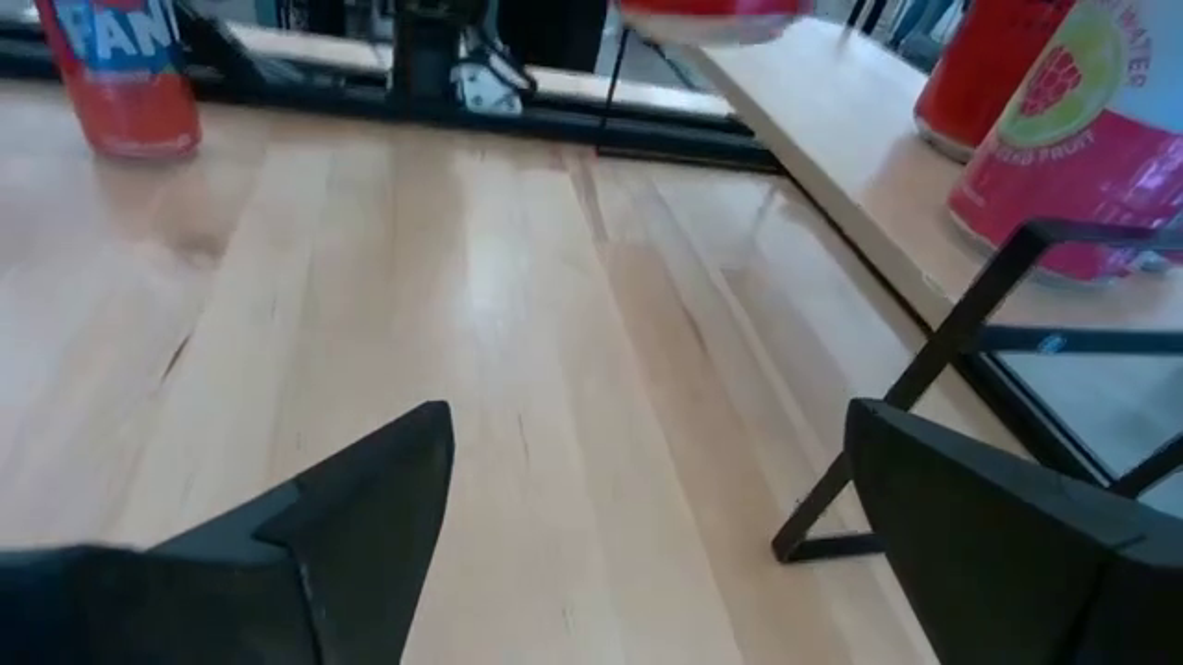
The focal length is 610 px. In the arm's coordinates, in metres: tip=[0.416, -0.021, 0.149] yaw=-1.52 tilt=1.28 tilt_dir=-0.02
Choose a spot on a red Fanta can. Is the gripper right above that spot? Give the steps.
Red Fanta can: at (113, 37)
Spot straight below the gripper: below the picture
Offset right in the picture ~ -0.276 m
Offset up in the picture ~ 0.296 m
Picture right, in the arm's axes = (cos(yaw), sin(yaw)) = (cos(-1.52), sin(-1.52)) = (0.051, -0.999)
Picture up, in the arm's axes = (-sin(yaw), cos(yaw)) = (0.999, 0.051)
Move = offset right * picture right + offset up * picture up = -0.276 * (0.051, -0.999) + 0.296 * (0.999, 0.051) = (0.282, 0.291) m
New position = tip + move = (0.416, -0.021) + (0.282, 0.291) = (0.698, 0.270) m
Distance to move = sqrt(0.282**2 + 0.291**2) = 0.405 m
Lined up (within 0.02 m)? 0.405 >= 0.02, so no
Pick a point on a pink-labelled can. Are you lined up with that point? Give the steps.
Pink-labelled can: at (1078, 157)
Spot straight below the gripper: below the picture
Offset right in the picture ~ 0.138 m
Offset up in the picture ~ 0.106 m
Picture right, in the arm's axes = (cos(yaw), sin(yaw)) = (cos(-1.52), sin(-1.52)) = (0.051, -0.999)
Picture up, in the arm's axes = (-sin(yaw), cos(yaw)) = (0.999, 0.051)
Move = offset right * picture right + offset up * picture up = 0.138 * (0.051, -0.999) + 0.106 * (0.999, 0.051) = (0.113, -0.132) m
New position = tip + move = (0.416, -0.021) + (0.113, -0.132) = (0.529, -0.153) m
Distance to move = sqrt(0.113**2 + (-0.132)**2) = 0.174 m
Lined up (within 0.02 m)? 0.174 >= 0.02, so no
